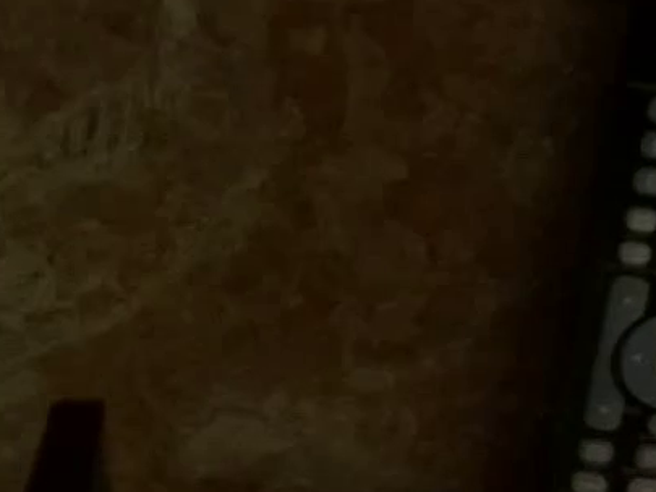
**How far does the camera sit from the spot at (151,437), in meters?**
0.319

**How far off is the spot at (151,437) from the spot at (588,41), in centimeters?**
15.3

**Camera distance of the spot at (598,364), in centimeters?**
28.8

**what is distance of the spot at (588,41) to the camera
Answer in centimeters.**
30.2

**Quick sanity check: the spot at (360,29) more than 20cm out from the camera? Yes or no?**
yes

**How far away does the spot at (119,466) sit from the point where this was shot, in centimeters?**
32.0

